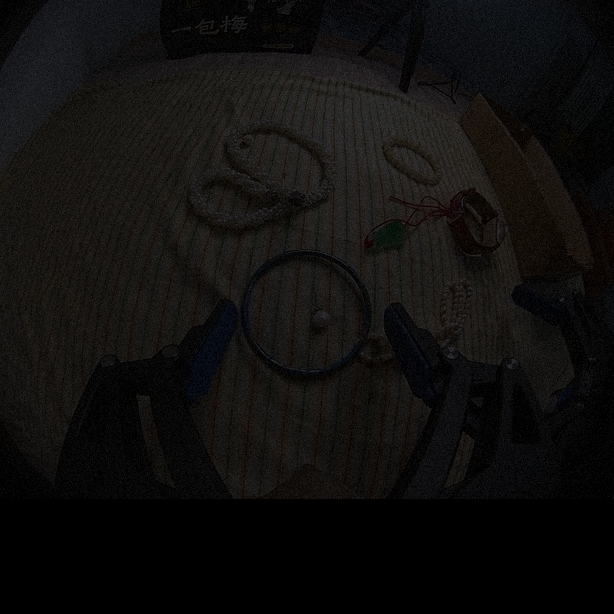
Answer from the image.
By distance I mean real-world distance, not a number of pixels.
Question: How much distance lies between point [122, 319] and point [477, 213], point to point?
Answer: roughly 292 millimetres

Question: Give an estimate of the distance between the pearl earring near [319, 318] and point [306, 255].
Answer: roughly 37 millimetres

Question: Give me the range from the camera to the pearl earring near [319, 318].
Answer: roughly 121 millimetres

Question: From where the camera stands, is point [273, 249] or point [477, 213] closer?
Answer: point [273, 249]

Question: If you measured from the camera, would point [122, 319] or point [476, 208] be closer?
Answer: point [122, 319]

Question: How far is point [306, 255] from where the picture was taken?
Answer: roughly 138 millimetres

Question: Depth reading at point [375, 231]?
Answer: roughly 150 millimetres

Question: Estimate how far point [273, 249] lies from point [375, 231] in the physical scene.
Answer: roughly 67 millimetres

